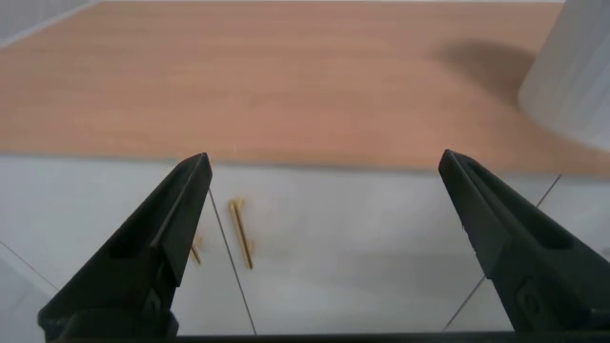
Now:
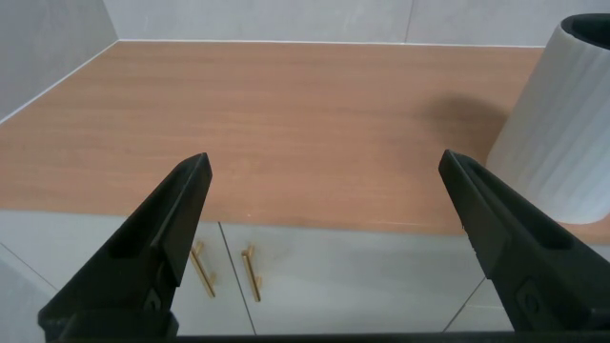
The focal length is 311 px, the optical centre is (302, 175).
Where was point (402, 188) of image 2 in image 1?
[419, 122]
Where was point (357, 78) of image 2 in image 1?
[363, 27]
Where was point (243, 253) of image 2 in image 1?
[231, 203]
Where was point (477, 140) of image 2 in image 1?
[503, 78]
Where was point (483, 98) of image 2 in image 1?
[505, 43]
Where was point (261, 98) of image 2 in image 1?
[255, 44]
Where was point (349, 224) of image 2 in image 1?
[356, 157]
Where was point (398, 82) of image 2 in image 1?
[408, 30]
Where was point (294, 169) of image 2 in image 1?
[290, 105]
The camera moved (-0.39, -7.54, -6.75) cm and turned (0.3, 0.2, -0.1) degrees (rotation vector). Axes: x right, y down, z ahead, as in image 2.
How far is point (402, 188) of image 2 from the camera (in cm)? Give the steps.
In image 1: (419, 122)
Lens distortion: small
Corrected for the turn = (419, 122) rotated by (-0.3, -0.2, 0.1) degrees = (418, 124)
Parallax in y = 124 - 188 = -64 px
Pixels from centre = 124 - 175 = -51 px
Depth = (focal length * move down - pixels from centre * move ahead) / parallax = (311 * (-7.54) - (-51) * (-6.75)) / (-64) = (-2344.94 - 344.25) / (-64) = -2689.19 / (-64) = 42.0 cm
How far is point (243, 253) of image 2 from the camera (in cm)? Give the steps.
In image 1: (231, 203)
Lens distortion: small
Corrected for the turn = (231, 203) rotated by (-0.3, -0.2, 0.1) degrees = (230, 205)
Parallax in y = 205 - 253 = -48 px
Pixels from centre = 205 - 175 = 30 px
Depth = (focal length * move down - pixels from centre * move ahead) / parallax = (311 * (-7.54) - 30 * (-6.75)) / (-48) = (-2344.94 - (-202.5)) / (-48) = -2142.44 / (-48) = 44.6 cm
